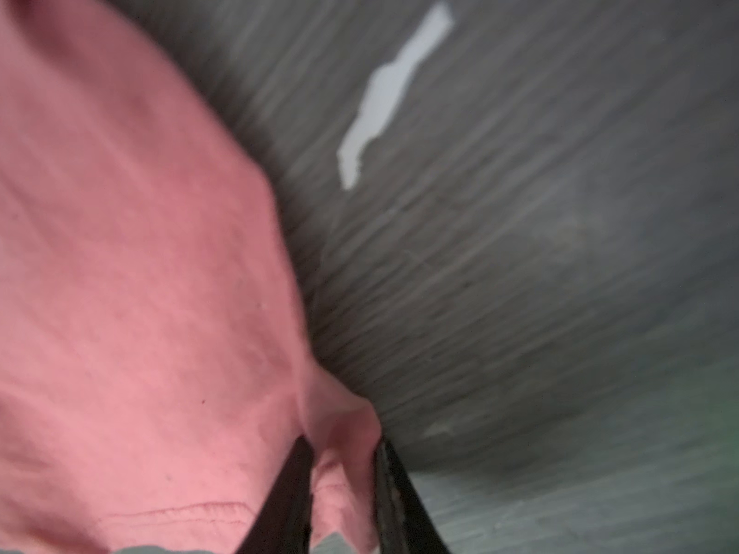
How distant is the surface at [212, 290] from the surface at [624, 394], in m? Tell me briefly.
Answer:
About 0.097 m, straight-line.
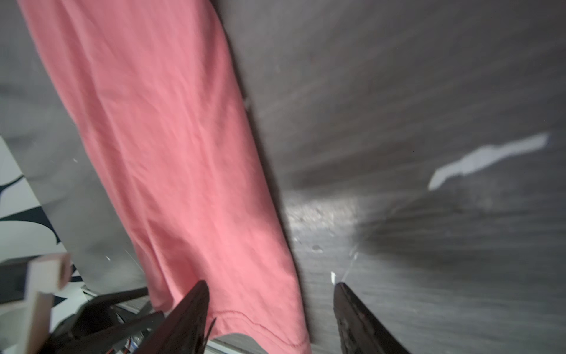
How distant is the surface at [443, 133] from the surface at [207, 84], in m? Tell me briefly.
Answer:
About 0.114 m, straight-line.
